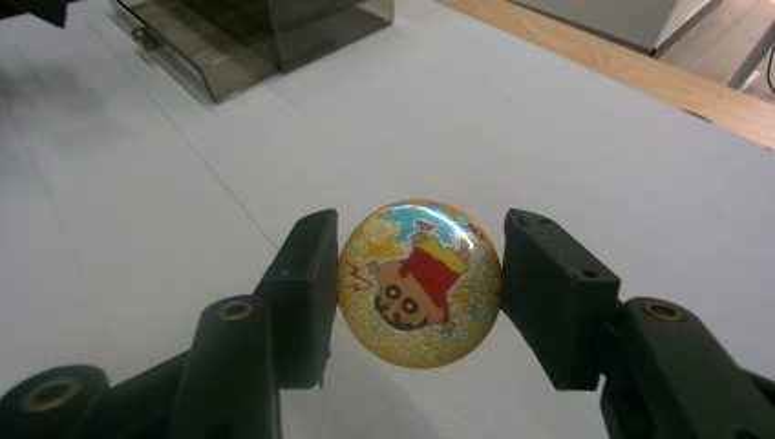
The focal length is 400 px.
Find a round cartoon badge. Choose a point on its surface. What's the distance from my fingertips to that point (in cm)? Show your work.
Where the fingertips would meet: at (418, 242), depth ≈ 11.2 cm
Round cartoon badge: at (417, 260), depth ≈ 8.5 cm
Ahead = object depth - fingertip depth = 8.5 - 11.2 = -2.7 cm
Right of the fingertips ≈ -0.2 cm
Down from the fingertips ≈ 0.2 cm
Straight-line distance = √(ahead² + right² + down²) = √((-2.7)² + (-0.2)² + 0.2²) = 2.7 cm
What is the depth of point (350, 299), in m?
0.086
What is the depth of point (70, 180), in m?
0.268
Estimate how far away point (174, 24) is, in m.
0.402
